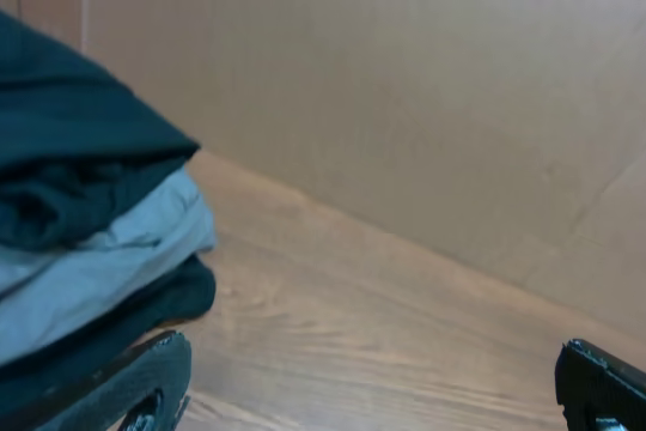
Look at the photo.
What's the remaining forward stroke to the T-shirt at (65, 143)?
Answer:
approximately 18.0 cm
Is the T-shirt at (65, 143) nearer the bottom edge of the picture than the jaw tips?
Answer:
no
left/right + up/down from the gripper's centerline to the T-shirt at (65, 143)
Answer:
left: 20.7 cm, then up: 0.3 cm
